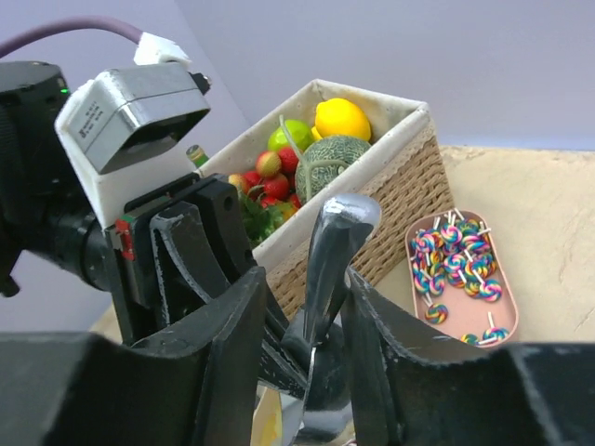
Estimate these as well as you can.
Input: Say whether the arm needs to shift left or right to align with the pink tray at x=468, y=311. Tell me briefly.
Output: Right, no doubt.
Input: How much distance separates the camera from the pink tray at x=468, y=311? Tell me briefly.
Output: Looks like 0.422 metres.
